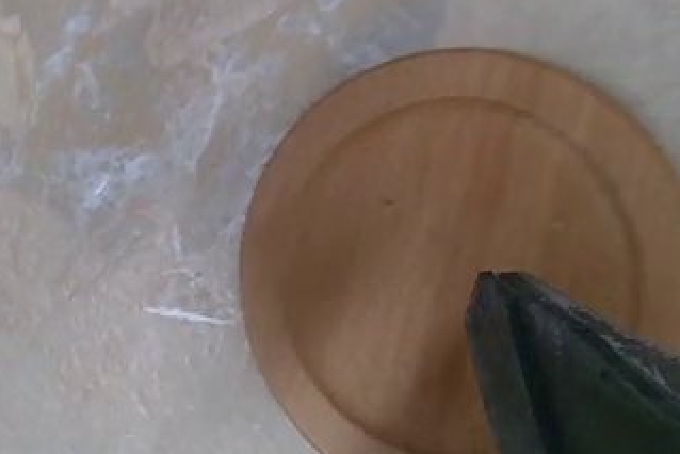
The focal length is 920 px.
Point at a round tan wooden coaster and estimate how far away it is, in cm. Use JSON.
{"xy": [467, 167], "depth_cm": 18.1}
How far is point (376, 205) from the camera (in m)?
0.187
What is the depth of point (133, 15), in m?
0.218
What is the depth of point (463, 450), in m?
0.176
